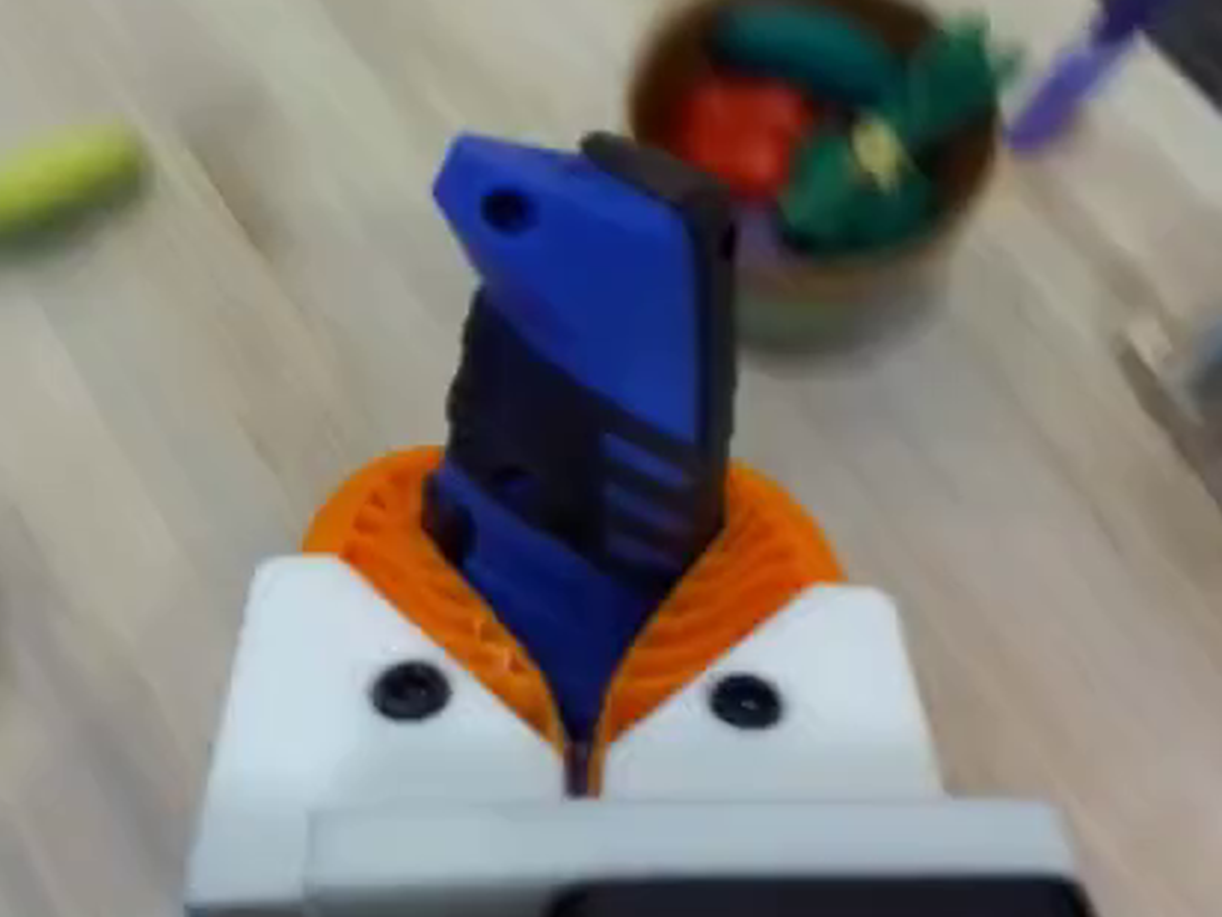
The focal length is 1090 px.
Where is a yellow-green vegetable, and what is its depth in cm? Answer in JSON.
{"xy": [69, 173], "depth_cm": 47.0}
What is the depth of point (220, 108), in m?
0.515
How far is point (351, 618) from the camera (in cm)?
14.7
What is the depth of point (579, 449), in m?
0.172
